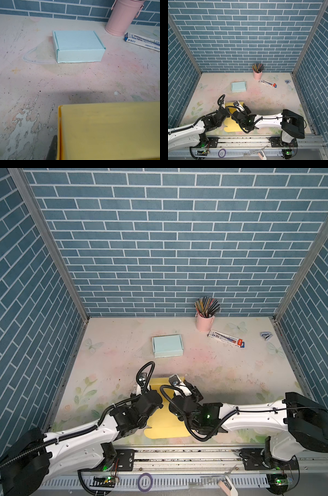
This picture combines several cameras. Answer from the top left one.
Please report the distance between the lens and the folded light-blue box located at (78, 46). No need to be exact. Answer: 29 centimetres
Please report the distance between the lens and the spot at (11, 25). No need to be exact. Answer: 35 centimetres
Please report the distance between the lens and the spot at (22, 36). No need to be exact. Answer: 32 centimetres
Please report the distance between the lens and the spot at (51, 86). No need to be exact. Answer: 23 centimetres
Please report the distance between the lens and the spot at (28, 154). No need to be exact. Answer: 14 centimetres
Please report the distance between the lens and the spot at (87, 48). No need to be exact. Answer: 29 centimetres
